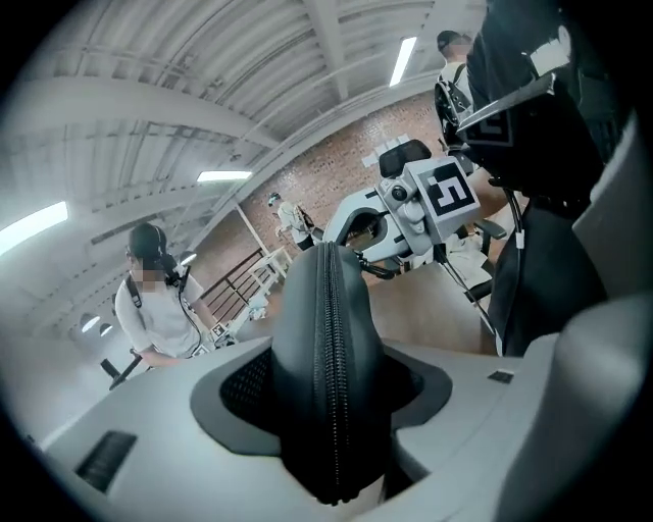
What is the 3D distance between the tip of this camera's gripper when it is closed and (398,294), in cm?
51.1

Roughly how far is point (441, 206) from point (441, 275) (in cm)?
47.0

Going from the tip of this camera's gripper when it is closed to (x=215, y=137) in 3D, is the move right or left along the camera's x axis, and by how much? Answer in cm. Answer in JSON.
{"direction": "left", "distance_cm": 169.6}

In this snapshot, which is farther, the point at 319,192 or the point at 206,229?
the point at 206,229

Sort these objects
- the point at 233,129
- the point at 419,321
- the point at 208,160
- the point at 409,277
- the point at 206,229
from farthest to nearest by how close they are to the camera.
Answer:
the point at 206,229, the point at 208,160, the point at 233,129, the point at 409,277, the point at 419,321

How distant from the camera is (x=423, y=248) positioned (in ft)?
0.553

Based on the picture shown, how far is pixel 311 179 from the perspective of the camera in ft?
11.212

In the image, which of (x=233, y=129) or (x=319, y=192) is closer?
(x=233, y=129)

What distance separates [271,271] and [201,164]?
2934mm

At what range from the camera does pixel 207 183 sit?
9.180 ft

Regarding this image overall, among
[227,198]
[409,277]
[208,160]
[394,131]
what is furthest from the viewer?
[227,198]

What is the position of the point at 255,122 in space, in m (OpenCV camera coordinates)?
(-1.153, -2.301, 2.034)

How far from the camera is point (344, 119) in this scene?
2.665 meters

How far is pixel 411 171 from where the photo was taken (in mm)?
148

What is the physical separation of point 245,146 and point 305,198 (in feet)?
5.830

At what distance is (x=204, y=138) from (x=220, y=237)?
3.353 metres

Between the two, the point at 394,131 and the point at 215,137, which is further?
the point at 394,131

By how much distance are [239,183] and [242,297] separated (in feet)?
8.763

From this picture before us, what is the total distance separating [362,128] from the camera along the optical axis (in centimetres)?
272.1

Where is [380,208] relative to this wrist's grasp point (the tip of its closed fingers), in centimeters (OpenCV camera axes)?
(6.2, -11.1, 6.7)

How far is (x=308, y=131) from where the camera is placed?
274.9cm

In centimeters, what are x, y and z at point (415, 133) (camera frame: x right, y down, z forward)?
(202.2, -266.7, 249.5)

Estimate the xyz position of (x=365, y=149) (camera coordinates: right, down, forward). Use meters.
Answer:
(0.950, -2.340, 2.914)

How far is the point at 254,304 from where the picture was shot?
9.932 ft

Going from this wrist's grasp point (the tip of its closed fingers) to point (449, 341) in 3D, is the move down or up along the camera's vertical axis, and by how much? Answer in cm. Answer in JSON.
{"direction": "down", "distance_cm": 16.0}

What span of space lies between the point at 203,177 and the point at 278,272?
9.427ft

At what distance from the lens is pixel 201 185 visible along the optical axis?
2708mm
